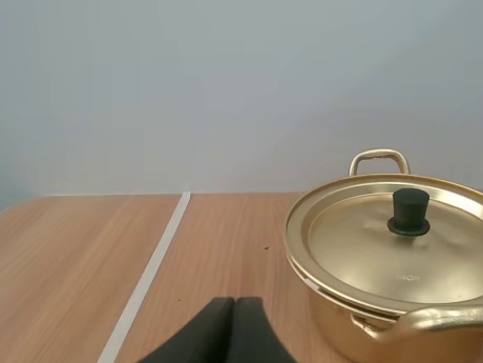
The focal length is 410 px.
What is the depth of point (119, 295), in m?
0.346
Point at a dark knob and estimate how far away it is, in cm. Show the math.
Location: (410, 202)
Endpoints: (408, 188), (408, 235)
Span in pixels = 235 - 188 = 47 px
Real span ≈ 3.1 cm
Distance = focal length × real span / span in pixels = 410 × 3.1 / 47 = 27.0 cm
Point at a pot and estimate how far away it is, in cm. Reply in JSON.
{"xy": [417, 265], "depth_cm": 24.9}
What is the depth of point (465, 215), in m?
0.307
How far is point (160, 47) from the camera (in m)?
0.411
